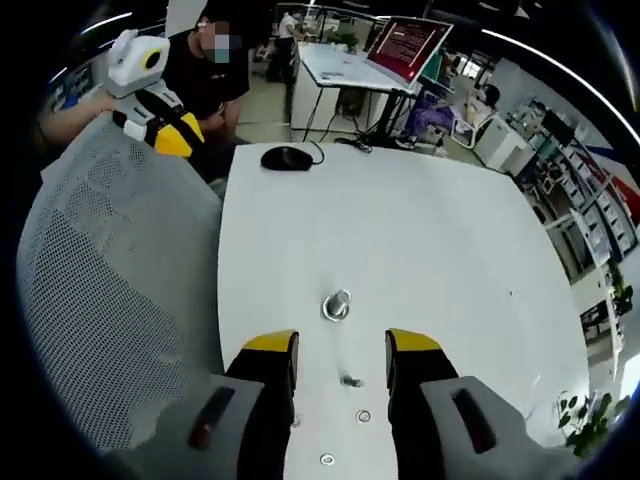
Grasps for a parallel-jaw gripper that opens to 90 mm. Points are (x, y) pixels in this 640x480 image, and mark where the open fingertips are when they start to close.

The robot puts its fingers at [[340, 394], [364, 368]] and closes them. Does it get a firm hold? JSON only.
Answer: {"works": true}

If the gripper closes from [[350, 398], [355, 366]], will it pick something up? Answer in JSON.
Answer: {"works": true}

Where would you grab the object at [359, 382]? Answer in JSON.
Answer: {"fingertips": [[352, 371], [352, 393]]}

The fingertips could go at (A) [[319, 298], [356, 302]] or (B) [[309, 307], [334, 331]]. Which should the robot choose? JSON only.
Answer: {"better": "A", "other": "misses"}

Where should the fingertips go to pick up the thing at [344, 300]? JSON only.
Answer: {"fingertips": [[335, 285], [339, 321]]}

